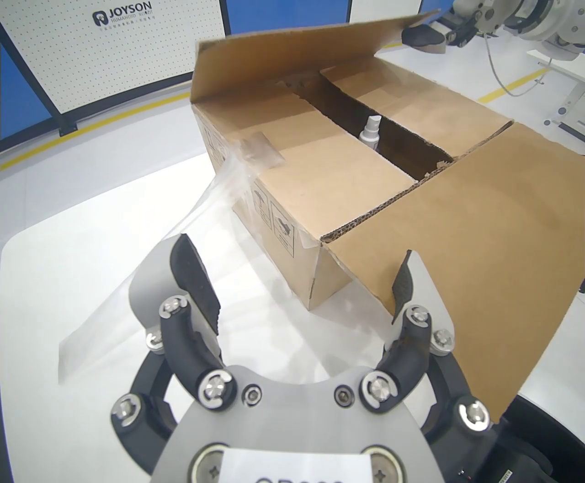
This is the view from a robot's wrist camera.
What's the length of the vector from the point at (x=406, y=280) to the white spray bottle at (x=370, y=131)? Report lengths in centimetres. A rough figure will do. Straight line: 21 cm.
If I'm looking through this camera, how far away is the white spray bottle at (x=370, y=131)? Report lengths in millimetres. Looks like 255 mm.
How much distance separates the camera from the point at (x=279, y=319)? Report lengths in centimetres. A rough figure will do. It's roughly 27 cm from the lens.
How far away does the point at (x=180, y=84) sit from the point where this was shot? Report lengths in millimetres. That's 1891 mm.
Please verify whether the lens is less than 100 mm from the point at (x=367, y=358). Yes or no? No.
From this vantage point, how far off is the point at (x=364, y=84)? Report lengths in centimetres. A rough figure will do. Approximately 28 cm.
